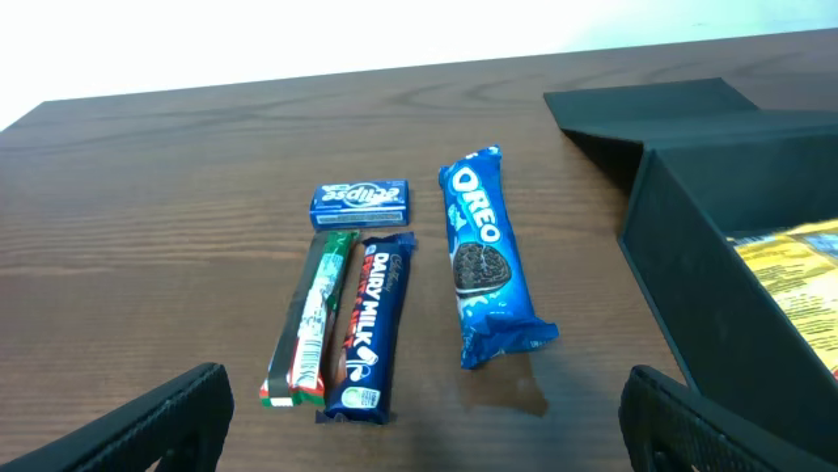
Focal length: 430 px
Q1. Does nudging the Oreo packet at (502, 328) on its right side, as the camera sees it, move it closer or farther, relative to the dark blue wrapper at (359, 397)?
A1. closer

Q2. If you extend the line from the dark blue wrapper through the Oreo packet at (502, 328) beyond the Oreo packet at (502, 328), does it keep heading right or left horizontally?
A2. right

